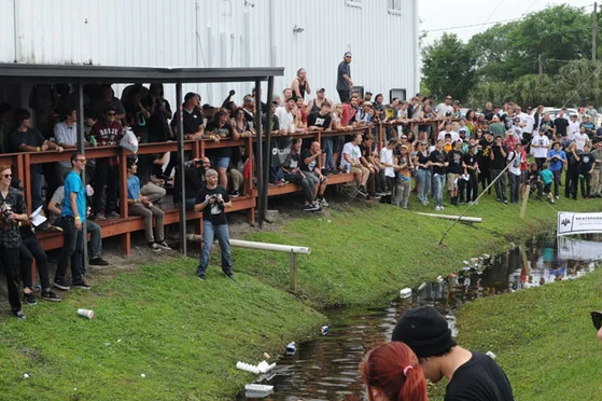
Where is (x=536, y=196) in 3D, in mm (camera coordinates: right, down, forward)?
(8238, -131, 32989)

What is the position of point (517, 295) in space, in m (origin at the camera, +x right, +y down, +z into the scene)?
(4.32, 1.90, 18.89)

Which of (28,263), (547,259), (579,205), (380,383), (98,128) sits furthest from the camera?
(579,205)

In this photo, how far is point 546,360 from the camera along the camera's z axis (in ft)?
43.2

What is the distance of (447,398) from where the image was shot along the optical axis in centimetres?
488

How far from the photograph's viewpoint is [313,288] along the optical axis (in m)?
18.8

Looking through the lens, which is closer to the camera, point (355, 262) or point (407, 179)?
point (355, 262)

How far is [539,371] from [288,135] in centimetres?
1095

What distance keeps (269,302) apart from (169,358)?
12.5ft

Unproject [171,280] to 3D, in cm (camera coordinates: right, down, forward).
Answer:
(-224, 139, 1657)

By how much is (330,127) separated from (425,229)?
12.2 ft

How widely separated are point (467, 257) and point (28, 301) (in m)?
12.8

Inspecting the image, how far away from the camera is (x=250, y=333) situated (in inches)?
611

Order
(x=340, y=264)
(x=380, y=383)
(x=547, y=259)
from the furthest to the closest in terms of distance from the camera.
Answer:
1. (x=547, y=259)
2. (x=340, y=264)
3. (x=380, y=383)

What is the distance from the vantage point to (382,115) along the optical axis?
89.3 ft

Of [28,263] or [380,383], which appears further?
[28,263]

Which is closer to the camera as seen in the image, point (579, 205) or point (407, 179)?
point (407, 179)

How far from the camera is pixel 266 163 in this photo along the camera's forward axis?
20.6 meters

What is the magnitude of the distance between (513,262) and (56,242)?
12789mm

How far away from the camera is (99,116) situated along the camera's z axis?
1710 centimetres

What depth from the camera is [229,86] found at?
24.1 m

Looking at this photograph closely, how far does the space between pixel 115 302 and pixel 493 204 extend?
58.5ft

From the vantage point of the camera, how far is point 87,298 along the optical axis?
48.7ft
